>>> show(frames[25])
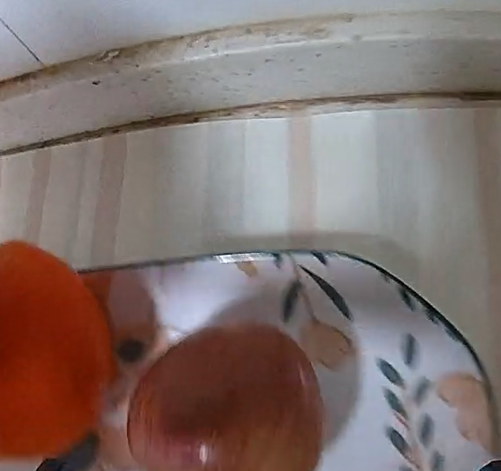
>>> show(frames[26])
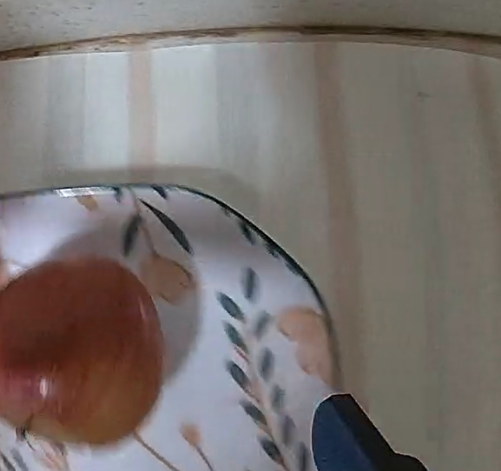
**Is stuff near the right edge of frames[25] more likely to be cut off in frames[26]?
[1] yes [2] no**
[2]

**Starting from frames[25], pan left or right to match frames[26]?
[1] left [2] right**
[2]

